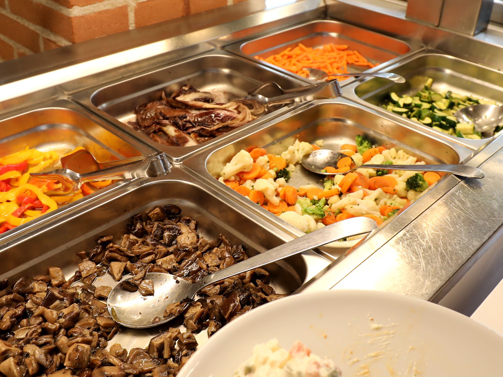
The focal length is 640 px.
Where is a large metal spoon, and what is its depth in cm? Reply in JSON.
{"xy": [187, 289], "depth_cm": 61.6}
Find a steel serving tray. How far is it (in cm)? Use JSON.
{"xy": [67, 259], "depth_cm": 68.1}
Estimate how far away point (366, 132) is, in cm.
87.3
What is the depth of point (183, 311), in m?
0.62
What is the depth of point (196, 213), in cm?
71.6
